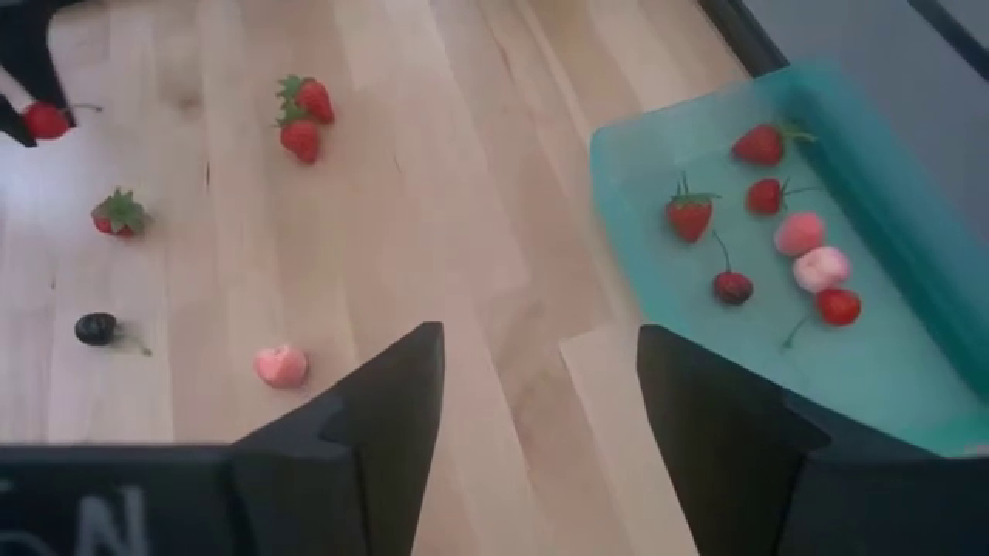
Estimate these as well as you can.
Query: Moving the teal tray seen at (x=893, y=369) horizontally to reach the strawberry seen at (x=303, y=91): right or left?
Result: left
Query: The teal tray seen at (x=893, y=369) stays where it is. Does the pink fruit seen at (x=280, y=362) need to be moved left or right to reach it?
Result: right
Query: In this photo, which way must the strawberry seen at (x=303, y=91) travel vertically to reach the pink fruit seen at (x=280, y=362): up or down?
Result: down
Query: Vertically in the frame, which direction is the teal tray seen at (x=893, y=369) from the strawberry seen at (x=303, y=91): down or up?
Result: down
